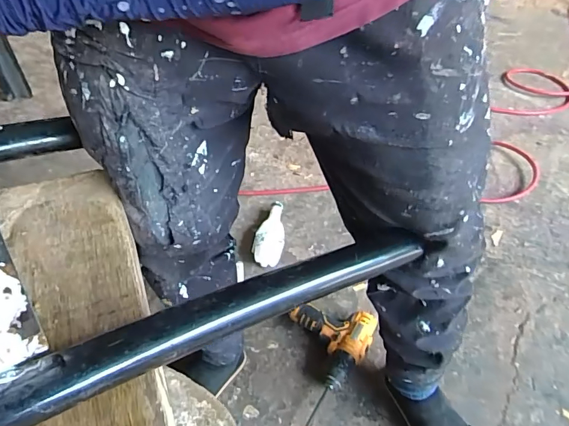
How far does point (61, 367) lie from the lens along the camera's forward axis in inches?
10.29

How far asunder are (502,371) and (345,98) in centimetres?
73.7

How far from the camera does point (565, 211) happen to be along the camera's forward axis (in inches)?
48.40

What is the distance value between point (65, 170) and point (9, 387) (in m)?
1.292

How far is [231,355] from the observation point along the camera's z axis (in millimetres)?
754

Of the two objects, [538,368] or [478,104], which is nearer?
[478,104]

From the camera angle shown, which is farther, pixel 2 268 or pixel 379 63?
pixel 379 63

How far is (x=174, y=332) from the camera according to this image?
11.52 inches

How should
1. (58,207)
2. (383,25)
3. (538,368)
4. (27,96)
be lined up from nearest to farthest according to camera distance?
(383,25) < (58,207) < (538,368) < (27,96)

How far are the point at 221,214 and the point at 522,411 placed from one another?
27.50 inches

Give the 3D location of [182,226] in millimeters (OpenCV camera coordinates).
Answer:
(-118, 16, 485)

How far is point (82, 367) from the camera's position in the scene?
0.263 m

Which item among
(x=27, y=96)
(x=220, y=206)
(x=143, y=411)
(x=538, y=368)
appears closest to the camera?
(x=143, y=411)

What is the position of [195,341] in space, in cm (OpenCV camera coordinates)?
(-6.5, 9.4, 30.2)

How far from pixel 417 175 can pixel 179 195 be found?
245mm

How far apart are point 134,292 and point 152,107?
0.176 metres

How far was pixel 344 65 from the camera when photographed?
14.82 inches

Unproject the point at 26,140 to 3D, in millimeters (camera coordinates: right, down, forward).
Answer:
(-286, -80, 467)

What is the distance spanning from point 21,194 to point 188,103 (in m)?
0.214

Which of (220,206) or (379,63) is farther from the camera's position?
(220,206)

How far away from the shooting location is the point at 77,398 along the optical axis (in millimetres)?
260

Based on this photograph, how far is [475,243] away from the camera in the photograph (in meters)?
0.449

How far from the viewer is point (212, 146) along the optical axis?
47.4cm
